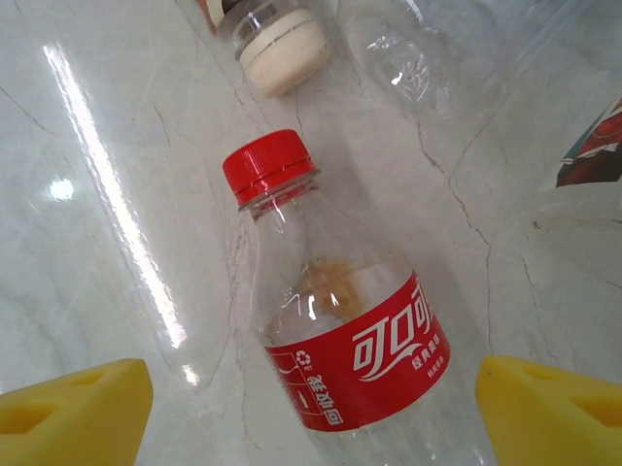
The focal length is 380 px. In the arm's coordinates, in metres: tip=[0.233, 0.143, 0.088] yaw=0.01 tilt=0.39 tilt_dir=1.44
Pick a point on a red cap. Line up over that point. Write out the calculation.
Red cap: pixel (275, 159)
Where the gripper would land: (308, 348)
Gap right in the picture ≈ -0.008 m
Gap up in the picture ≈ 0.057 m
Picture right, in the arm's axes = (cos(yaw), sin(yaw)) = (cos(0.01), sin(0.01)) = (1.000, 0.010)
Picture up, in the arm's axes = (-sin(yaw), cos(yaw)) = (-0.010, 1.000)
Move = gap right · picture right + gap up · picture up = -0.008 · (1.000, 0.010) + 0.057 · (-0.010, 1.000) = (-0.009, 0.057) m
Goal = tip + move = (0.233, 0.143) + (-0.009, 0.057) = (0.224, 0.200) m
Distance to move = √((-0.009)² + 0.057²) = 0.058 m
Lined up to begin with (within 0.02 m)? 0.058 ≥ 0.02, so no
